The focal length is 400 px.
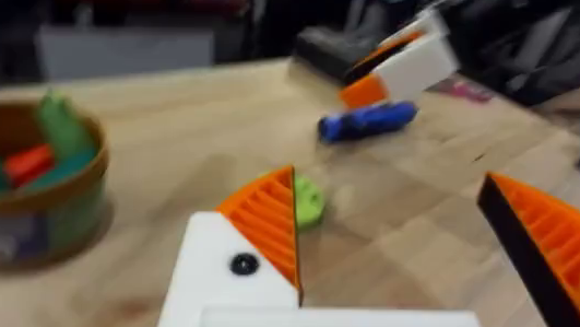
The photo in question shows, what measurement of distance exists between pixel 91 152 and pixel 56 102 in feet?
0.169

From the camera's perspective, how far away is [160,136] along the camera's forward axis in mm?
530

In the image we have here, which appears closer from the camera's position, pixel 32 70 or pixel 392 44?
pixel 392 44

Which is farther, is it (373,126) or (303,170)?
(373,126)

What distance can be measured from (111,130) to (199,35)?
3.866ft

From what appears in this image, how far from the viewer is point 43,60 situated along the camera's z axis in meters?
1.389

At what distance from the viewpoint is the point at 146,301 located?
0.334 m

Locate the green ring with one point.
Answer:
(307,200)

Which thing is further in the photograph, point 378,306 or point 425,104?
point 425,104

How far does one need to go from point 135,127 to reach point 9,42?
222.4cm

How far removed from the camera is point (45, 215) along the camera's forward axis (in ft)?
0.973

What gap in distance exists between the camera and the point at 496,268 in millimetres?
459

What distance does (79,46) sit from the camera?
141.0 centimetres

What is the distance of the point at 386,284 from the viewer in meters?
0.404

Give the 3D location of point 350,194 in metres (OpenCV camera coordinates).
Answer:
(0.078, 0.040, 0.513)

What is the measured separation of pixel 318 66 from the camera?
2.675 feet

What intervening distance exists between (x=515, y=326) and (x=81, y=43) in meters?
1.510

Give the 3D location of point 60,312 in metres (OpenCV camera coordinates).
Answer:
(-0.179, 0.116, 0.312)
